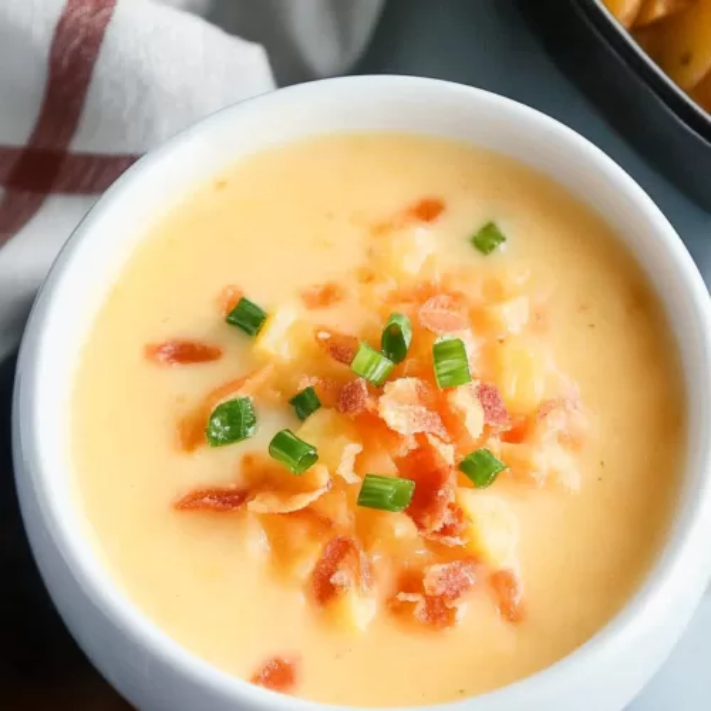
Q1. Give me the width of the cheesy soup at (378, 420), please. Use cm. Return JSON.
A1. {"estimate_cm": 11.0}

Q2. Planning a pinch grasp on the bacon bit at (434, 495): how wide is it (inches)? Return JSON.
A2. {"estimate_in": 0.4}

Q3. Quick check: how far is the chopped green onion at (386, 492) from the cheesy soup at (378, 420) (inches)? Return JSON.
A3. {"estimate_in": 0.6}

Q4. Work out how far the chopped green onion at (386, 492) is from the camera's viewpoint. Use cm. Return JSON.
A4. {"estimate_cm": 29.2}

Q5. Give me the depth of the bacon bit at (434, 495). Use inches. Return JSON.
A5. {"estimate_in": 11.7}

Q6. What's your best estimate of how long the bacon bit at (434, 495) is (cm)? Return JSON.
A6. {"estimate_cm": 1.9}

